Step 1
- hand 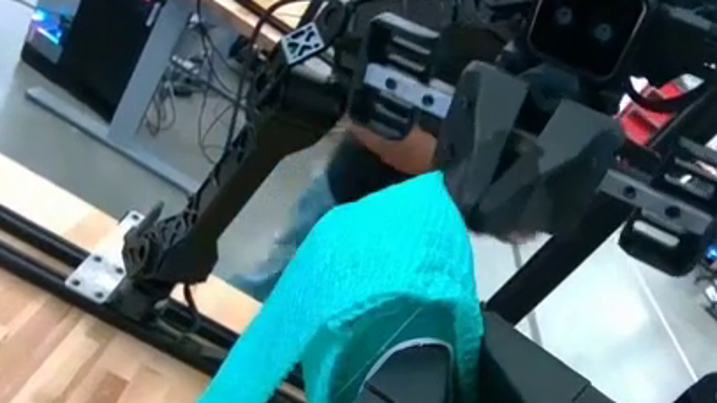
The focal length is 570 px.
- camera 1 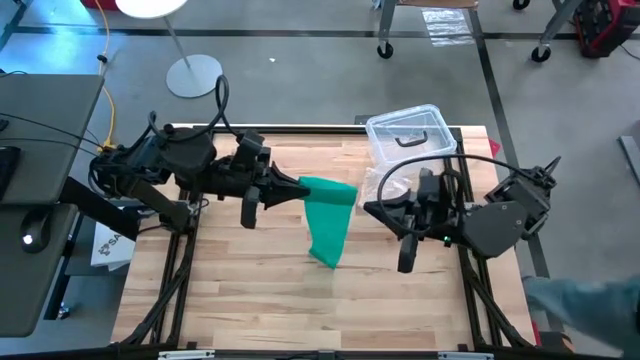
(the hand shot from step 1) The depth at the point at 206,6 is 187 cm.
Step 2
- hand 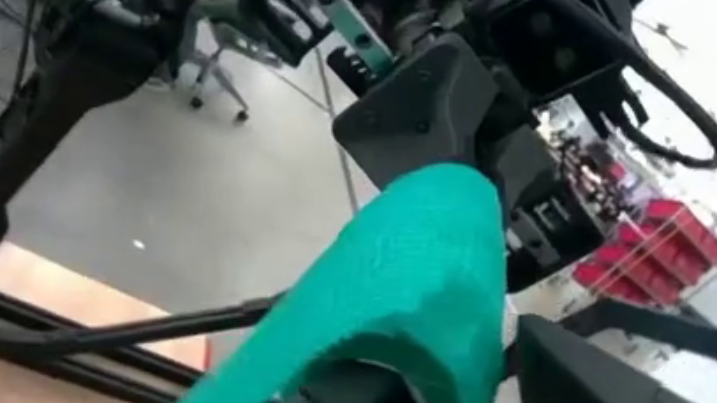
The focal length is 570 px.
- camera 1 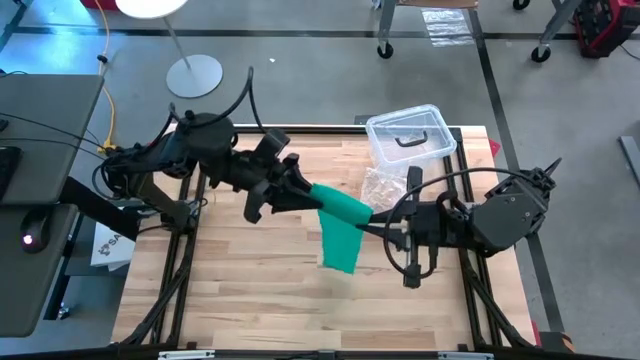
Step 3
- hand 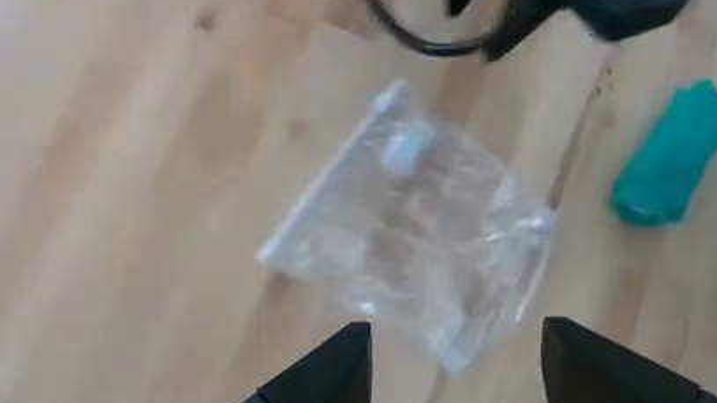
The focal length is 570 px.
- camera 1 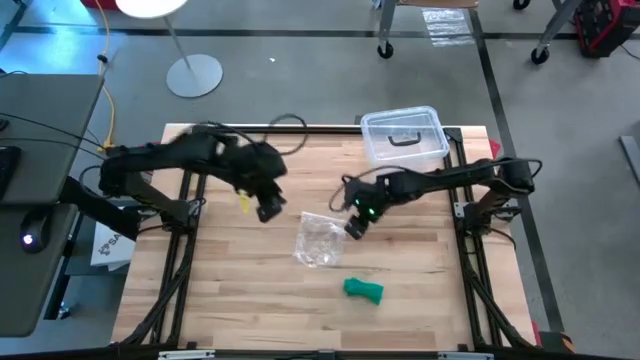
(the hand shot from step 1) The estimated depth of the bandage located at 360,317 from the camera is 9 cm.
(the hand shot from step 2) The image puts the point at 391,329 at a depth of 8 cm.
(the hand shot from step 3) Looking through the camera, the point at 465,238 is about 41 cm away.
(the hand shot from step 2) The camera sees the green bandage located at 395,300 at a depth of 9 cm.
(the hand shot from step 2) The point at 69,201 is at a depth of 216 cm.
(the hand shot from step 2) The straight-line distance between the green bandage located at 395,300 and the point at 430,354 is 1 cm.
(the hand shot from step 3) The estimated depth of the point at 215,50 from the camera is 41 cm.
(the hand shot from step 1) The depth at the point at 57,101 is 219 cm.
